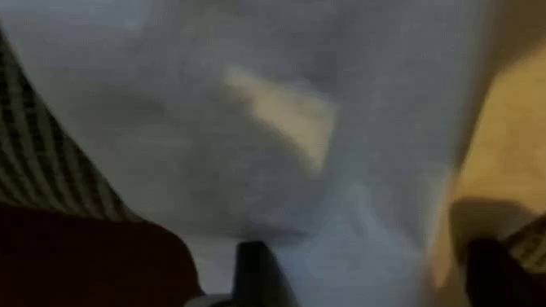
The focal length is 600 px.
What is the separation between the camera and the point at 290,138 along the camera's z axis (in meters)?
0.133

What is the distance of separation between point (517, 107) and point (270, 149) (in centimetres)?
5.3

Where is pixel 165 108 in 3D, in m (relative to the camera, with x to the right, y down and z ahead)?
(-0.024, -0.010, 0.132)

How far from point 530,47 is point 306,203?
0.057m

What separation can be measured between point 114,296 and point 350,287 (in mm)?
308

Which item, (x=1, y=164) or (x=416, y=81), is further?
(x=1, y=164)

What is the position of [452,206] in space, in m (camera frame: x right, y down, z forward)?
(0.042, 0.012, 0.140)

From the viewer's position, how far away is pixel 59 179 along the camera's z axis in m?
0.158

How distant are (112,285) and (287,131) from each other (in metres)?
0.321

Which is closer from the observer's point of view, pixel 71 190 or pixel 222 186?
pixel 222 186

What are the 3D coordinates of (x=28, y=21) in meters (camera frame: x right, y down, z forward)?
(-0.048, -0.026, 0.120)

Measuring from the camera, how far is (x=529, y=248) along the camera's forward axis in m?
0.166

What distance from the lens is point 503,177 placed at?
139 mm

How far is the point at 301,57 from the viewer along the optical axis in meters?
0.124

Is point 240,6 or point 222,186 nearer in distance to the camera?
point 240,6

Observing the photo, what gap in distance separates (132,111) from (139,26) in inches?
0.83

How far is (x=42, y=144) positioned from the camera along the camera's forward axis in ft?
0.477

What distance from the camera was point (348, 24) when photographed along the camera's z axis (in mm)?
118

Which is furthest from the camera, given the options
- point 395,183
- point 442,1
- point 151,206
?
point 151,206

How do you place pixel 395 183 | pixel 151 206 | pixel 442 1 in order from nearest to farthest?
pixel 442 1 < pixel 395 183 < pixel 151 206

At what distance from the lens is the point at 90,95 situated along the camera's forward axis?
0.427 ft

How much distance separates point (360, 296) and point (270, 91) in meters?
0.054

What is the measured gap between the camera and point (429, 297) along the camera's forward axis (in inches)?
5.58
